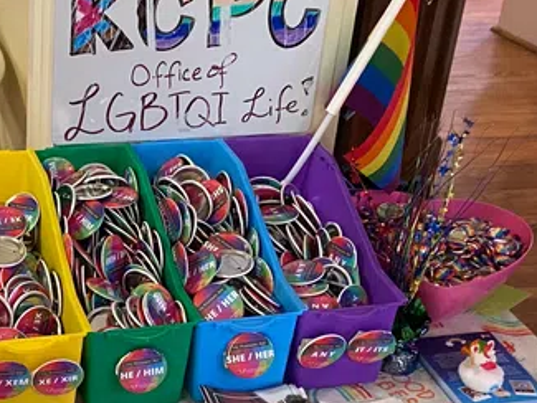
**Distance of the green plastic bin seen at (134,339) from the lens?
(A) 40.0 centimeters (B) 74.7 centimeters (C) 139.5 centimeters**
C

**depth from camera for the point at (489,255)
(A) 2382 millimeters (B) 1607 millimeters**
B

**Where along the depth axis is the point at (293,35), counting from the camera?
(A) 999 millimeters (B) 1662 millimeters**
B

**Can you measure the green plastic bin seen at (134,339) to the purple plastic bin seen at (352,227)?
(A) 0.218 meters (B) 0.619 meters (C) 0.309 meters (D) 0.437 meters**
C

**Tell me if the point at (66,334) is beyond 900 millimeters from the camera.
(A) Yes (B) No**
A

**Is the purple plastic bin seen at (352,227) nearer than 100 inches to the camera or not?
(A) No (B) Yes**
B

